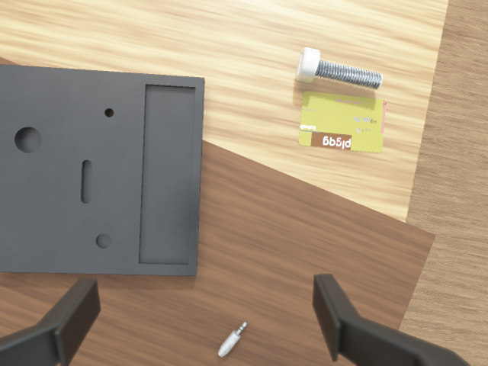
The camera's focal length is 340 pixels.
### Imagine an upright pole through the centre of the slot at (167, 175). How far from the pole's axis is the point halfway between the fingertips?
5.9 cm

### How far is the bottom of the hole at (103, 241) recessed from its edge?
0.4 cm

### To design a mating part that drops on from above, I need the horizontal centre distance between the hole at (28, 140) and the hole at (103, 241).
11.3 cm

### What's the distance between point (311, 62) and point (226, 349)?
28.1 cm

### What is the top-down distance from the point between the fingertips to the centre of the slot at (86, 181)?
12.1 cm

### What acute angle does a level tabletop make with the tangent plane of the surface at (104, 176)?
0 deg

